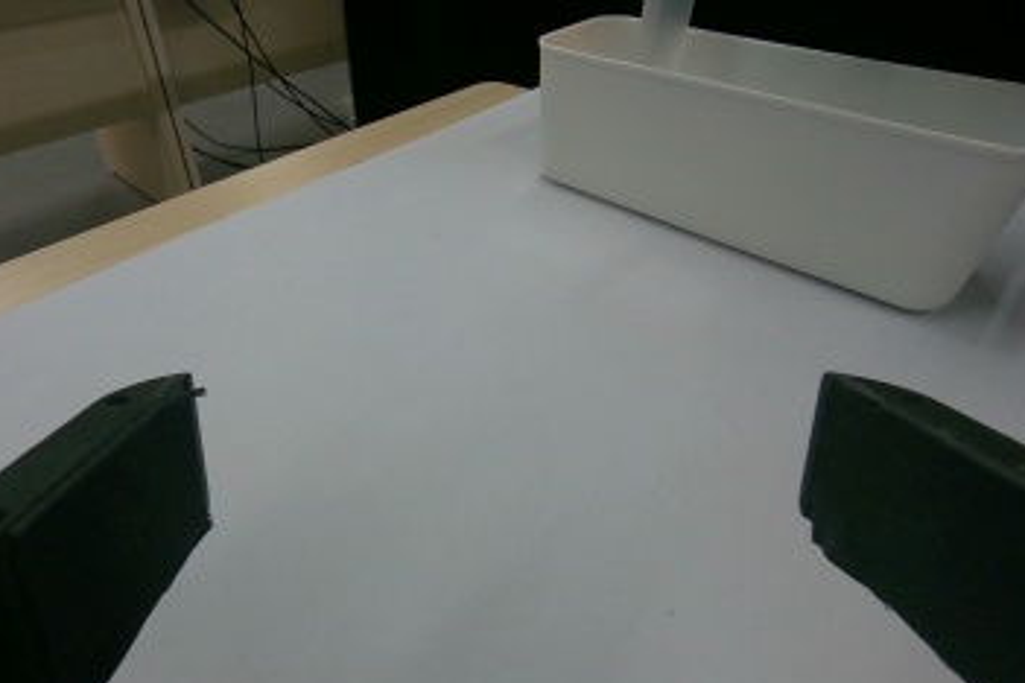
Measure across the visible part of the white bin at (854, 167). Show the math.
Actual size ~ 25.5 cm
Edge pixels: (544, 125), (1016, 205)
Size in pixels = sqrt((1016 - 544)**2 + (205 - 125)**2) = 479 px
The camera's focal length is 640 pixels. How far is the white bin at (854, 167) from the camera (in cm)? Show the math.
Distance from the camera = focal length * actual size / size in pixels = 640 * 25.5 / 479 = 34.1 cm
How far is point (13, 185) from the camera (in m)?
1.98
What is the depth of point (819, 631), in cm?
21.1
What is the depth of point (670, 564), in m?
0.23
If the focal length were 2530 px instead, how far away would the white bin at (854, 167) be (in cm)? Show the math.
Distance from the camera = focal length * actual size / size in pixels = 2530 * 25.5 / 479 = 134.7 cm
